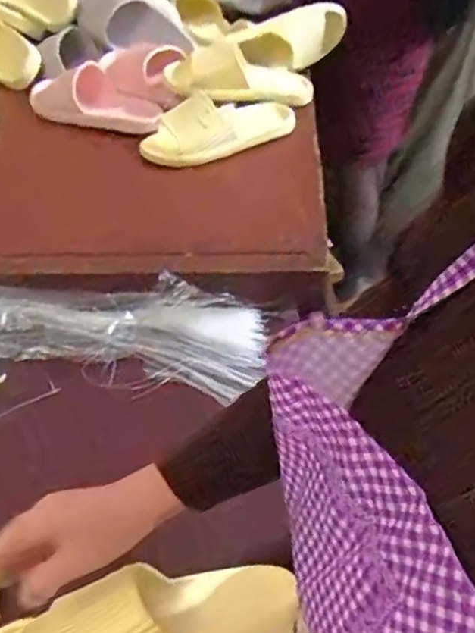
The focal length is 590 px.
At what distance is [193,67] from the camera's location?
3.317ft

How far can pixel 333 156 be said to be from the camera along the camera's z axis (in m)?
1.506

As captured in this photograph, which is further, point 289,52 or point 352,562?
point 289,52

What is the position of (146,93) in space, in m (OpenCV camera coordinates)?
(-0.156, -0.379, 1.054)

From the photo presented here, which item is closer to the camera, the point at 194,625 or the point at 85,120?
the point at 194,625

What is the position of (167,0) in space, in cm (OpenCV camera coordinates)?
(-13.8, -61.4, 121.9)

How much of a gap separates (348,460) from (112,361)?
1.669 feet

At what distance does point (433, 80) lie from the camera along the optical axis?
1.557m

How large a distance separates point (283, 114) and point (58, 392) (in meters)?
0.578

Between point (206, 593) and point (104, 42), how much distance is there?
989mm

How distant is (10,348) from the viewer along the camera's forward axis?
0.741 meters

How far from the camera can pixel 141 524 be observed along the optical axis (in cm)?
42.8

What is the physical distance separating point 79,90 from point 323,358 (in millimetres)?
865

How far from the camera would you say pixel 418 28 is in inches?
55.56

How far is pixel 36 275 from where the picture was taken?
0.756 metres

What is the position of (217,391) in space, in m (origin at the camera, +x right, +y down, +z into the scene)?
(-0.025, 0.093, 0.714)

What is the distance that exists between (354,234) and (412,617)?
4.930ft

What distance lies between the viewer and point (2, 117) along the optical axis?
3.439ft

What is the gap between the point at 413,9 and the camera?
1380 millimetres

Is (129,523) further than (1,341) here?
No

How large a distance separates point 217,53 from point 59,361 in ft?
2.019

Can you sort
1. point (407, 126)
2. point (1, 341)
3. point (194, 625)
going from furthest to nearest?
point (407, 126) → point (1, 341) → point (194, 625)

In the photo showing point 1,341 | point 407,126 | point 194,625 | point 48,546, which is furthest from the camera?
point 407,126
